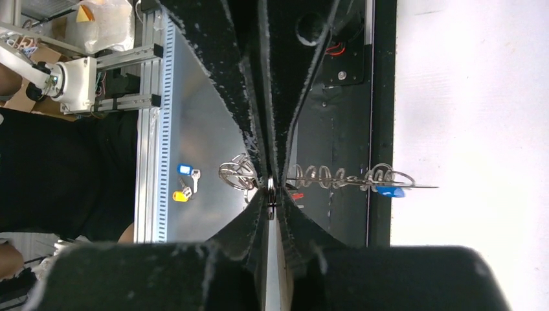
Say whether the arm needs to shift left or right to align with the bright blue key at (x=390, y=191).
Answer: right
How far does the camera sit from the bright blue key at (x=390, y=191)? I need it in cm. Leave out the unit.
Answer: 43.2
